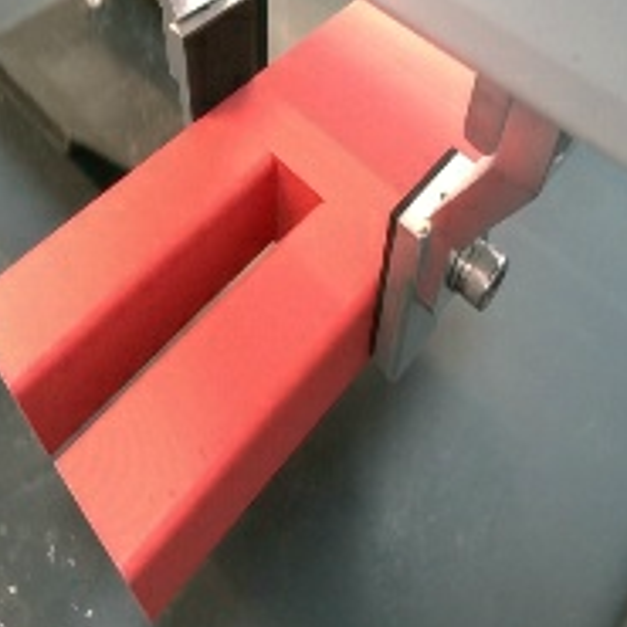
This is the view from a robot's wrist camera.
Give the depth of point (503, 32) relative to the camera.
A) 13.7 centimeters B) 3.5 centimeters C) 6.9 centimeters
C) 6.9 centimeters
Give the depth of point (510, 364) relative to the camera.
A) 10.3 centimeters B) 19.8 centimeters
B) 19.8 centimeters
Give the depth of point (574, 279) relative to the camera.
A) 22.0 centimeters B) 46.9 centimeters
A) 22.0 centimeters
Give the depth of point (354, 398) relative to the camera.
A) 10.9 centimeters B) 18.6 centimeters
B) 18.6 centimeters
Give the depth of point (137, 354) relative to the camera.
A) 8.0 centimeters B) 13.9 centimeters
B) 13.9 centimeters
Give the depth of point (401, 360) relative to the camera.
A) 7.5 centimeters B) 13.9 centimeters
B) 13.9 centimeters
